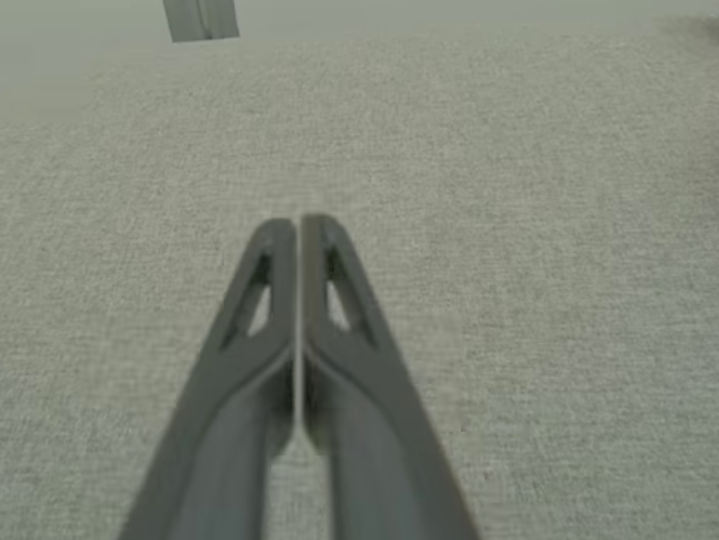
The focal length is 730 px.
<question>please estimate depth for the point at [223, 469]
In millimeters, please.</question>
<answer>68mm.</answer>
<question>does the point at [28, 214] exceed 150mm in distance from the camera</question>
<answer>Yes.</answer>
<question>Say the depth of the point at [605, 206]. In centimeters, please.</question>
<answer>28.9cm.</answer>
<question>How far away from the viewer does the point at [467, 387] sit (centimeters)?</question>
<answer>23.0cm.</answer>
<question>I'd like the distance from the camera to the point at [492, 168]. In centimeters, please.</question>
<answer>31.0cm.</answer>
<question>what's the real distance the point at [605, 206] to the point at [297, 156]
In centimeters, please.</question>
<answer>12.8cm.</answer>
